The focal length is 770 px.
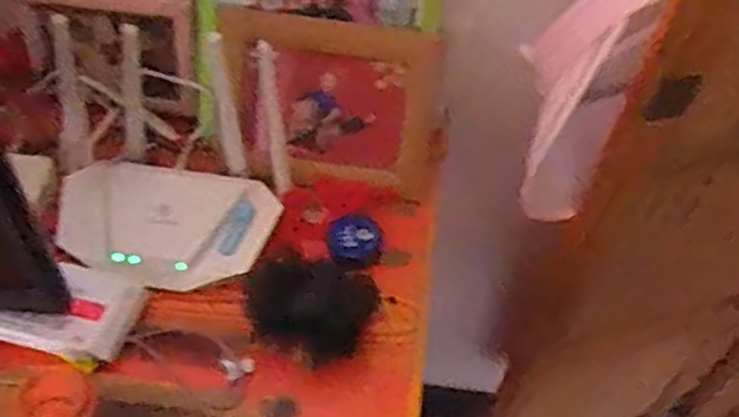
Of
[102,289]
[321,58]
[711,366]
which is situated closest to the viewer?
[102,289]

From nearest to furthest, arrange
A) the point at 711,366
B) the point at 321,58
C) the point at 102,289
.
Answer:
the point at 102,289 < the point at 321,58 < the point at 711,366

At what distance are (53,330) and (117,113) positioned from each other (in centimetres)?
25.0

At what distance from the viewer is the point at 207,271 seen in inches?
27.75

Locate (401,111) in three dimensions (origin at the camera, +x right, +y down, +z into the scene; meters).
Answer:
(0.031, -0.094, 0.743)

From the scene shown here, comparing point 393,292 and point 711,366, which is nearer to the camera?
point 393,292

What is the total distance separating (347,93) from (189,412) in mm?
326

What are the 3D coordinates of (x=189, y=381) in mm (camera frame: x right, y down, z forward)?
(-153, 146, 650)

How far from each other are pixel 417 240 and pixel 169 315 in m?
0.237

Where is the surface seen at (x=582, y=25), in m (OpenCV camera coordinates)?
(0.161, -0.138, 0.582)

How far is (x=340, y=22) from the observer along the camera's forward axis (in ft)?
2.399

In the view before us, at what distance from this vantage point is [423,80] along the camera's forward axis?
28.84 inches

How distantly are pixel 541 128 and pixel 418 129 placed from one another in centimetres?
16.2

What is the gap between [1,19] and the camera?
0.800 m

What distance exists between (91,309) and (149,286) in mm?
60

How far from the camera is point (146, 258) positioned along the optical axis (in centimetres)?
70.0

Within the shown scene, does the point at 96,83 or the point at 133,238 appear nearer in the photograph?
the point at 133,238

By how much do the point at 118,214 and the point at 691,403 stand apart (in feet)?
2.839

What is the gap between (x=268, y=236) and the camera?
721 millimetres

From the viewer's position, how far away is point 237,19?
753 millimetres

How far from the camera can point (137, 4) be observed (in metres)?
0.753

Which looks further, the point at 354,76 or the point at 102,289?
the point at 354,76

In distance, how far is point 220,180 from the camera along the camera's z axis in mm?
755
